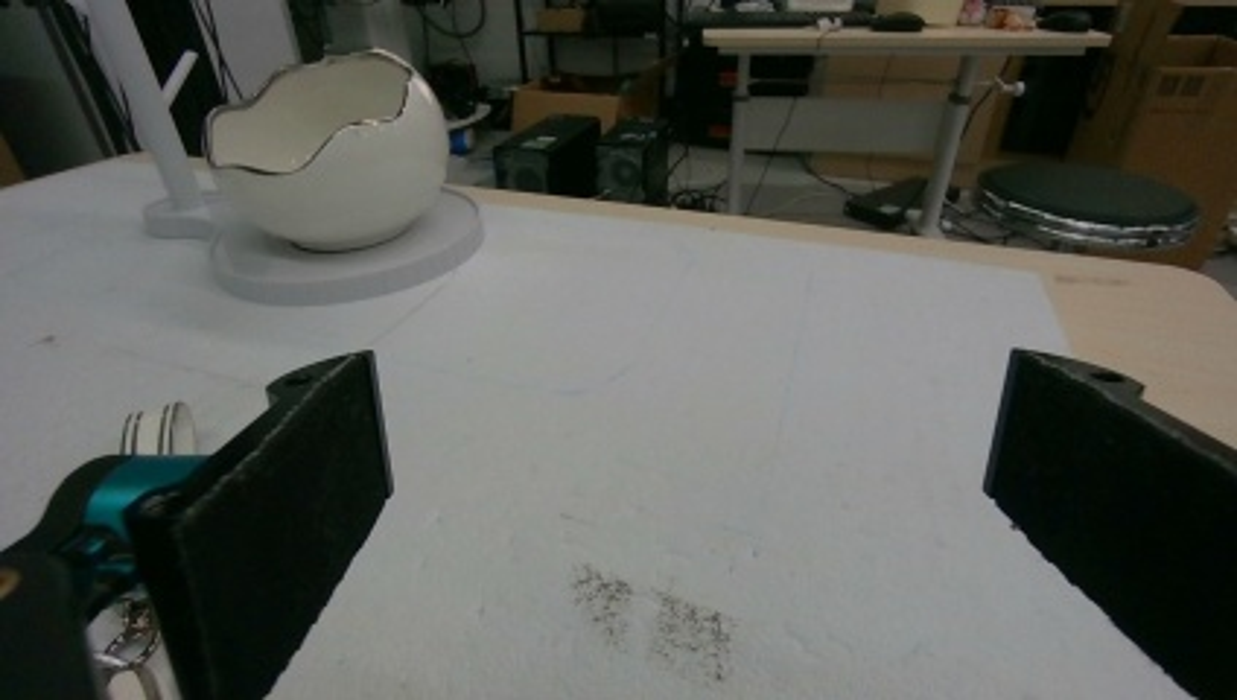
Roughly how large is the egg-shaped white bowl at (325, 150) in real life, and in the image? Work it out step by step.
Real span ≈ 12.6 cm
Opposite edges: (217, 184), (443, 128)
Span in pixels = √((443 - 217)² + (184 - 128)²) = 233 px
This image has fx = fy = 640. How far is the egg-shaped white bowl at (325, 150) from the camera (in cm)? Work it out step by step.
Distance = focal length · real span / span in pixels = 640 · 12.6 / 233 = 34.6 cm
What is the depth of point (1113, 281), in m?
0.381
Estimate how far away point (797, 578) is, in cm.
19.6
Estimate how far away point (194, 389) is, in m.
0.288
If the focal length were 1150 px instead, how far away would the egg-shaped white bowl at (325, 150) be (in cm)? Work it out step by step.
Distance = focal length · real span / span in pixels = 1150 · 12.6 / 233 = 62.2 cm
